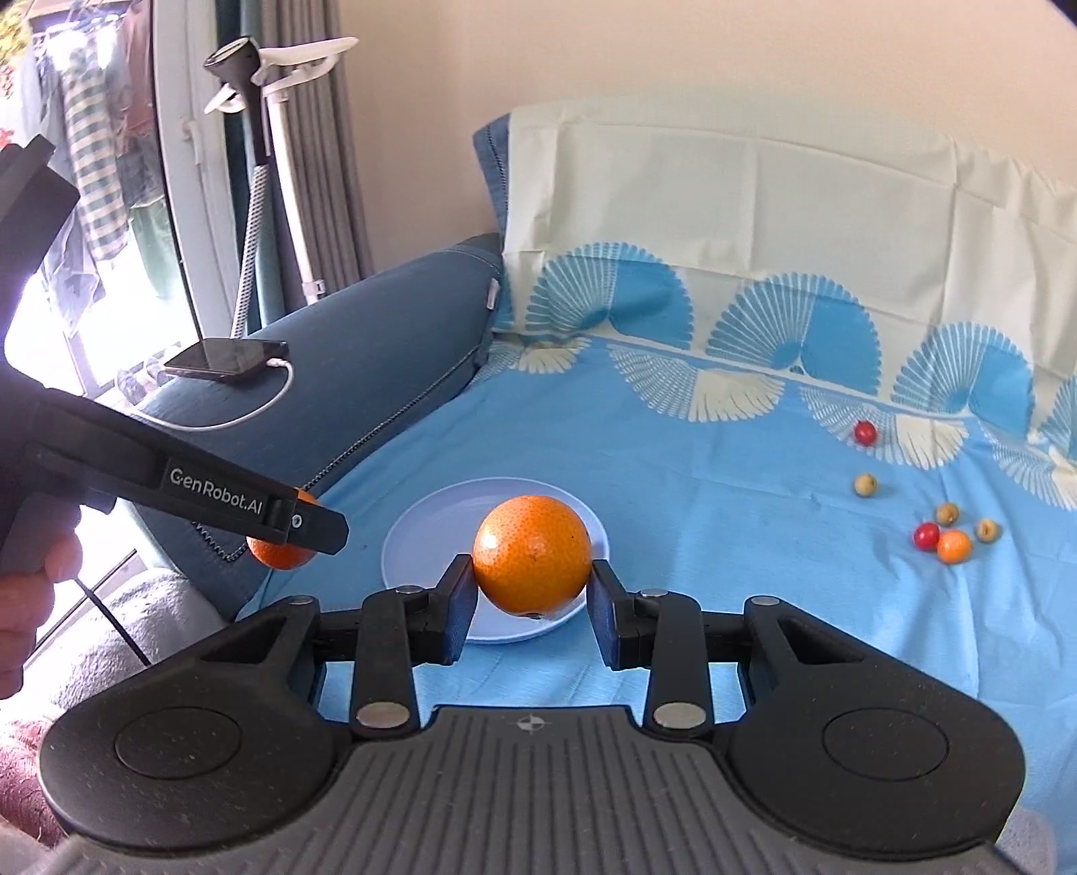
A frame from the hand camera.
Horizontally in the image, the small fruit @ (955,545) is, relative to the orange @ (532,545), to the right.
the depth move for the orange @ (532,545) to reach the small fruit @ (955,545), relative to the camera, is farther
